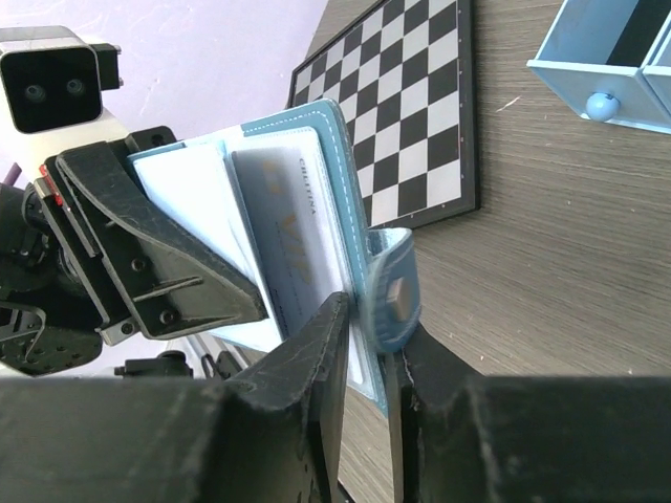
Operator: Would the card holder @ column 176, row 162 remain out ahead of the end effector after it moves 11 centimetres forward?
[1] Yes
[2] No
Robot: [2]
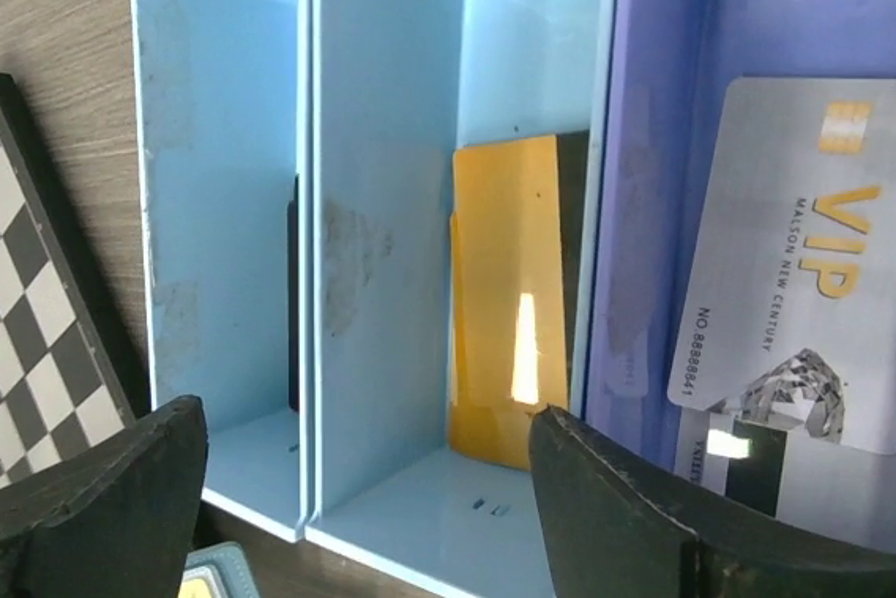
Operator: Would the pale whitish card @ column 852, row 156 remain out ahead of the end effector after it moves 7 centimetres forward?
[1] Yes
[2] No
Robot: [2]
